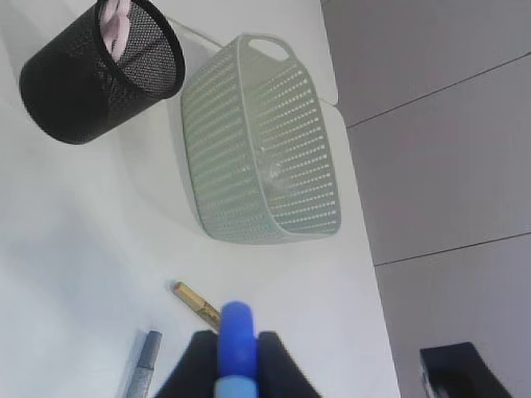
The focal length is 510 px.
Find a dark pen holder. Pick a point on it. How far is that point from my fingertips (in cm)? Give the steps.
Where the fingertips would meet: at (236, 366), depth ~ 12.0 cm
Dark pen holder: at (77, 94), depth ~ 37.3 cm
Forward = object depth - fingertip depth = 37.3 - 12.0 = 25.3 cm
Right of the fingertips ~ -11.0 cm
Down from the fingertips ~ -13.2 cm
Distance = sqrt(forward**2 + right**2 + down**2) = sqrt(25.3**2 + (-11.0)**2 + (-13.2)**2) = 30.6 cm
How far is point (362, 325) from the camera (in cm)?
74.2
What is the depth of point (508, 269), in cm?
118.1
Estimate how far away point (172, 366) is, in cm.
45.2
